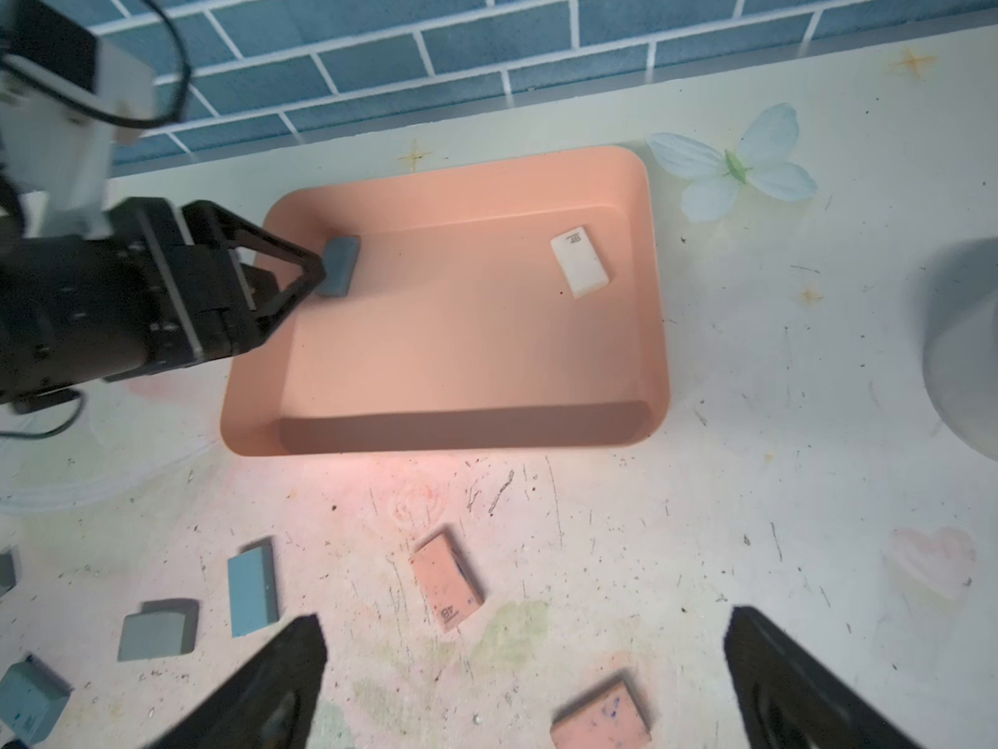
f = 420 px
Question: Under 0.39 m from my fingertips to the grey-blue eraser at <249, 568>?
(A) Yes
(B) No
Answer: (A)

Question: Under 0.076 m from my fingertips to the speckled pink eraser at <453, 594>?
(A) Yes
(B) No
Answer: (B)

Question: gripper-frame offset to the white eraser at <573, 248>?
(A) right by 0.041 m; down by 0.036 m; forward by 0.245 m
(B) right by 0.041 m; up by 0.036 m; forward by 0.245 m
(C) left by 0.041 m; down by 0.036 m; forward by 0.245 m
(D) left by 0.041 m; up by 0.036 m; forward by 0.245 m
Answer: (B)

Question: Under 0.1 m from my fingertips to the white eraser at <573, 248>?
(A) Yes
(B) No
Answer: (B)

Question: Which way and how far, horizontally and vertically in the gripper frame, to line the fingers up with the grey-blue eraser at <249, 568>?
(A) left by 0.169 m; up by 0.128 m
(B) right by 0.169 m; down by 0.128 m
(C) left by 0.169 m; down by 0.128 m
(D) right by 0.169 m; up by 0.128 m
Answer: (C)

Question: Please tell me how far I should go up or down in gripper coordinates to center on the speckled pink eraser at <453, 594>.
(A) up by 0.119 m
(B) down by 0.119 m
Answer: (B)

